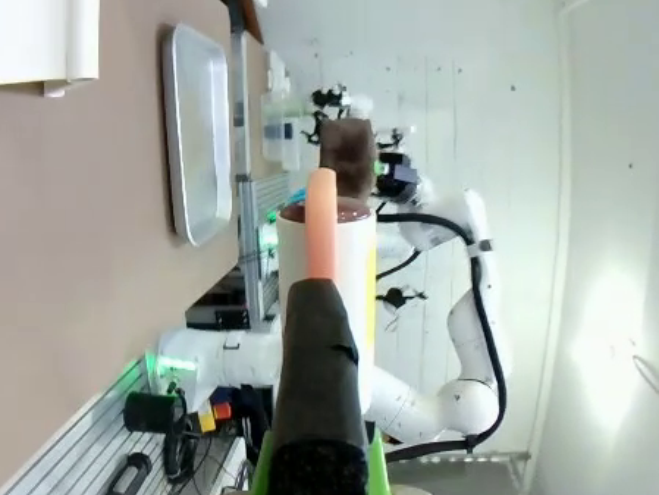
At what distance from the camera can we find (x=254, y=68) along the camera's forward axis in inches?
87.54

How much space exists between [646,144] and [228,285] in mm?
2290

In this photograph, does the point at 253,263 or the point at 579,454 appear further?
the point at 579,454

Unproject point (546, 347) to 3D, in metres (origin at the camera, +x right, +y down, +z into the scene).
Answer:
(1.789, 0.782, 4.066)

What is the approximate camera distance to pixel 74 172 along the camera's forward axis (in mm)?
511

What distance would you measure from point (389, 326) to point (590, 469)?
5.960 feet

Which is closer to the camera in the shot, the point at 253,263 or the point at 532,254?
the point at 253,263

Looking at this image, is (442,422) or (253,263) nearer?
(442,422)

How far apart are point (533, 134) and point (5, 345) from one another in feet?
12.846

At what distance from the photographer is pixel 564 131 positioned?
144.67 inches

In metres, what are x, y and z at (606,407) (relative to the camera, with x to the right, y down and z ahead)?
(1.751, 0.952, 2.912)

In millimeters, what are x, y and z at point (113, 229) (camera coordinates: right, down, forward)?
(-258, -24, 604)

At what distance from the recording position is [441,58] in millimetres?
3688

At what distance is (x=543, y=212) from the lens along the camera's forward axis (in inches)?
151.55

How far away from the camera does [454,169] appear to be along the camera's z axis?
3.869m

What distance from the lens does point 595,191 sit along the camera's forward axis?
3217 millimetres

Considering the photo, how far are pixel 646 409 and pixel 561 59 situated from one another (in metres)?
2.496

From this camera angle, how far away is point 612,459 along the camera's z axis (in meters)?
2.733

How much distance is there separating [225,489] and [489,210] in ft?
10.528

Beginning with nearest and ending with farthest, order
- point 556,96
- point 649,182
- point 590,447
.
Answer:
point 649,182 < point 590,447 < point 556,96

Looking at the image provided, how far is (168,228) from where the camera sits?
30.92 inches

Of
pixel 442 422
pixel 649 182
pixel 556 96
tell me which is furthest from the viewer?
pixel 556 96

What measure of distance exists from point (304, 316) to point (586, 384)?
370.7cm
